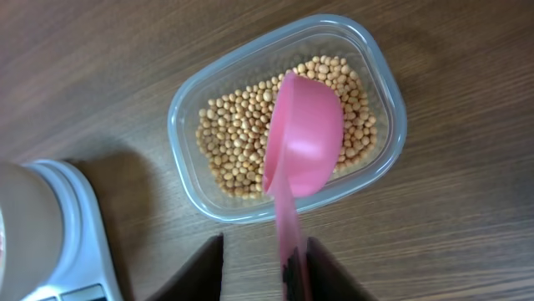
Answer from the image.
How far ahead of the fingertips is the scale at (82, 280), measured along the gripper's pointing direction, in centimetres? 13.7 cm
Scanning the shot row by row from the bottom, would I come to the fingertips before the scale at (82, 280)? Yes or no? no
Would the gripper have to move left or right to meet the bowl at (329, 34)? right
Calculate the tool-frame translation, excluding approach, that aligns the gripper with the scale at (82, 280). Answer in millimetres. left 203 mm, down 183 mm
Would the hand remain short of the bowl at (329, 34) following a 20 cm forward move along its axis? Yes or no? no
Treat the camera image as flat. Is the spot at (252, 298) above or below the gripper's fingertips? below
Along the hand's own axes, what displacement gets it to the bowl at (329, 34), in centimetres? right 4.2 cm, up 6.6 cm, forward 12.4 cm
